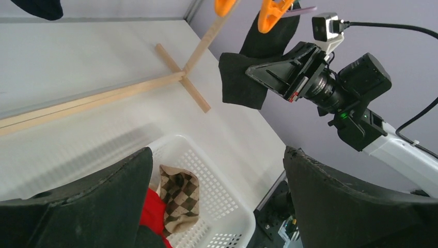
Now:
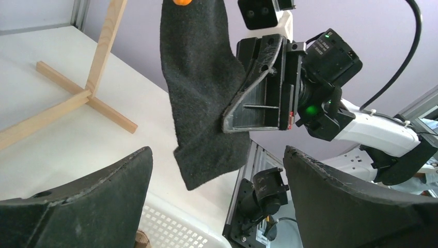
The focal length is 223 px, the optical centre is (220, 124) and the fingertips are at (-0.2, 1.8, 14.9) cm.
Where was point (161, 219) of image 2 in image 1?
[205, 172]
